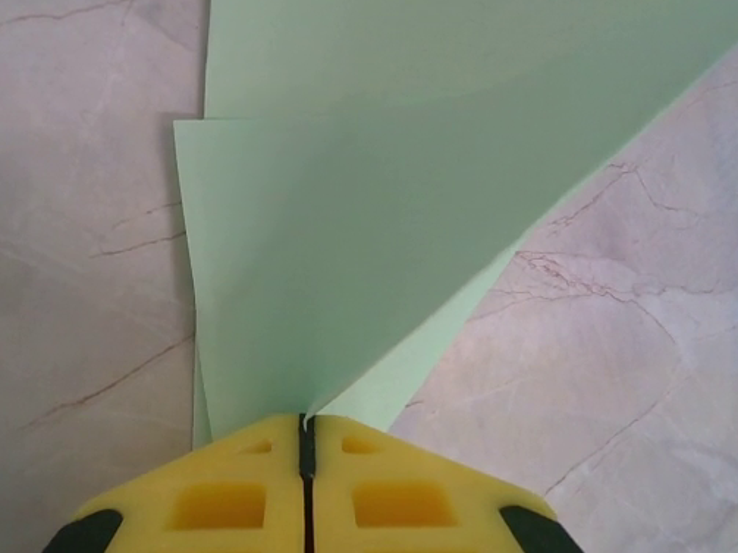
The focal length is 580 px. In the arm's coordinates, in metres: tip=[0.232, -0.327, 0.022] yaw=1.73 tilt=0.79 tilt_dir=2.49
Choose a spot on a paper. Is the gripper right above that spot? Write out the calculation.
Paper: pixel (429, 140)
Spot straight below the gripper: (291, 440)
Error right in the picture ~ 0.033 m
Error up in the picture ~ 0.054 m
Picture right, in the arm's axes = (cos(yaw), sin(yaw)) = (cos(1.73), sin(1.73)) = (-0.159, 0.987)
Picture up, in the arm's axes = (-sin(yaw), cos(yaw)) = (-0.987, -0.159)
Move = error right * picture right + error up * picture up = 0.033 * (-0.159, 0.987) + 0.054 * (-0.987, -0.159) = (-0.059, 0.024) m
Goal = tip + move = (0.232, -0.327) + (-0.059, 0.024) = (0.173, -0.303) m
Distance to move = sqrt((-0.059)**2 + 0.024**2) = 0.064 m
Lined up (within 0.02 m)? 0.064 >= 0.02, so no
